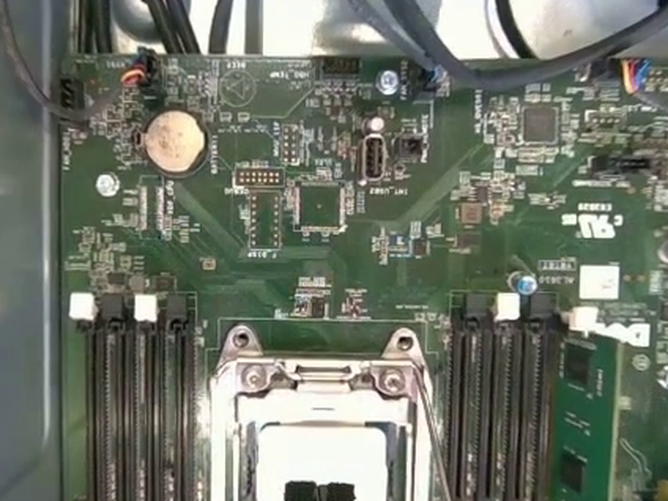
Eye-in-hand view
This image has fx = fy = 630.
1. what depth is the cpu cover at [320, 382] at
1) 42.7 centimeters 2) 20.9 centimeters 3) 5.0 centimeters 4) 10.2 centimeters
2
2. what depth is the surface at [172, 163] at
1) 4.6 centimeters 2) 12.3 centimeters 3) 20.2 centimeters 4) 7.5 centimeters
3
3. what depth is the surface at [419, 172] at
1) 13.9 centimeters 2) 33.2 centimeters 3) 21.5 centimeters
3
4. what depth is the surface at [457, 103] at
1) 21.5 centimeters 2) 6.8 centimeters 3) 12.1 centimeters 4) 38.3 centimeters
1
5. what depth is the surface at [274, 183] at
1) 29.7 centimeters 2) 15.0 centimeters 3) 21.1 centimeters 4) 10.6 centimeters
3
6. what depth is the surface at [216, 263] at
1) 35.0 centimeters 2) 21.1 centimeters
2
